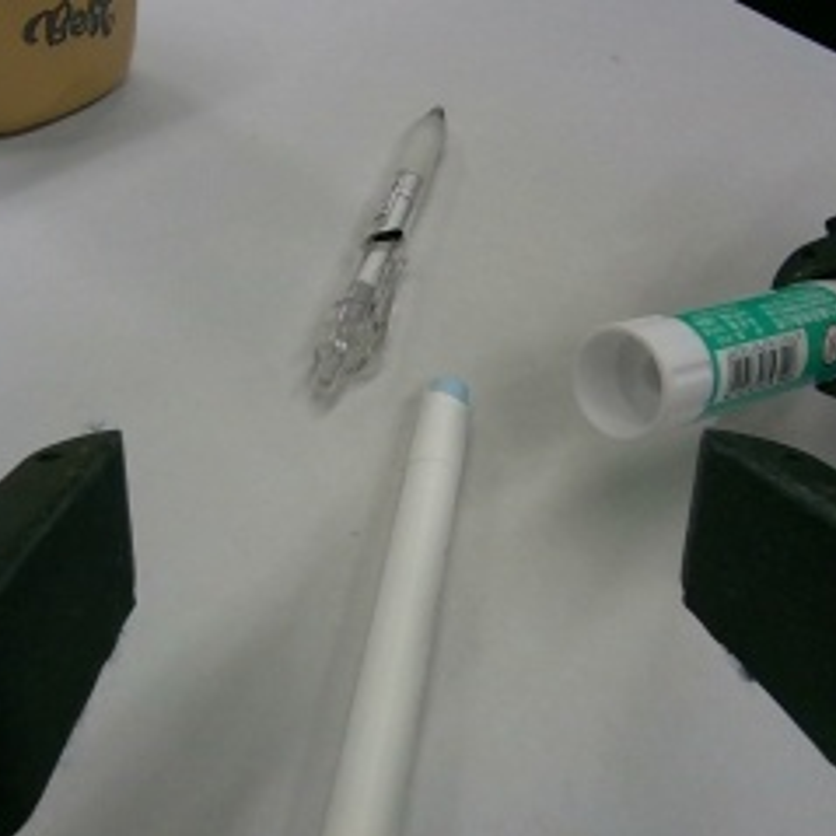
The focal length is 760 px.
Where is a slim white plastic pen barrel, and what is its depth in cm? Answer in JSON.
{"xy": [379, 753], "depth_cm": 13.6}
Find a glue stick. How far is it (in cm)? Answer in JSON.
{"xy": [676, 369], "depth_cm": 15.3}
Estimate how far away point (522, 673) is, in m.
0.159
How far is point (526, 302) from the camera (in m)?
0.235
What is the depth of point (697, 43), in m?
0.393
